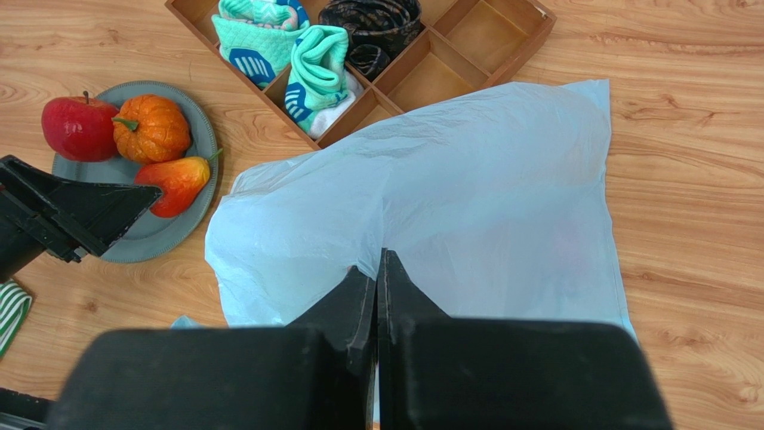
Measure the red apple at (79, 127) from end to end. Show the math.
Physical span: about 7.0 cm
Endpoints: (78, 160), (80, 97)
Apparent span = sqrt((80 - 78)^2 + (160 - 97)^2) = 63 px
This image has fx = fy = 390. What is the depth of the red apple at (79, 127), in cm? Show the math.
Distance = focal length * physical span / apparent span = 390 * 7.0 / 63 = 43.3 cm
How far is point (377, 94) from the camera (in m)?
0.395
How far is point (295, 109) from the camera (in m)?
0.413
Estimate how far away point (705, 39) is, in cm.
39.5
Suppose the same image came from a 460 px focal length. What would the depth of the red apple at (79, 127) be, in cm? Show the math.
Distance = focal length * physical span / apparent span = 460 * 7.0 / 63 = 51.1 cm
